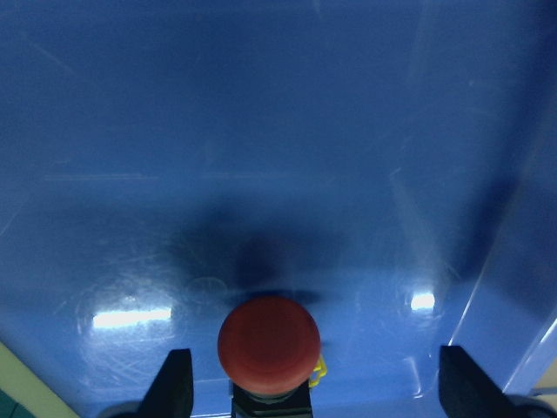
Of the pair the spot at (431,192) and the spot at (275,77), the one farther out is the spot at (431,192).
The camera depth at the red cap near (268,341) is 14.9 centimetres.
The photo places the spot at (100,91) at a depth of 11.0 centimetres.
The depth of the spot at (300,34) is 10.5 centimetres.
